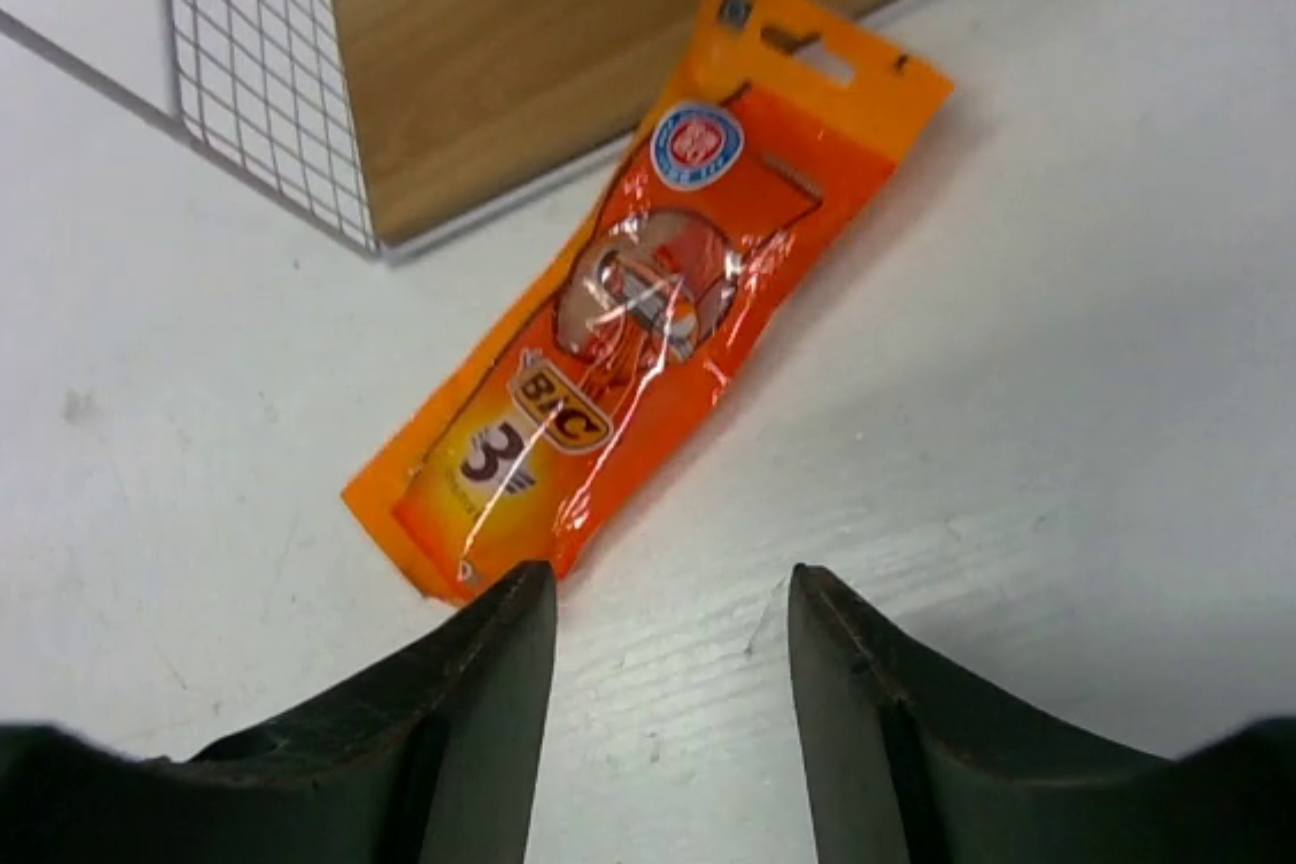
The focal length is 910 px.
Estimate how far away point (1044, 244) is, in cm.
21.8
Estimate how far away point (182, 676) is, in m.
0.290
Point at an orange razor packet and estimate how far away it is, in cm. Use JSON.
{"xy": [761, 150], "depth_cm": 22.8}
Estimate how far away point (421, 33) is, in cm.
28.9
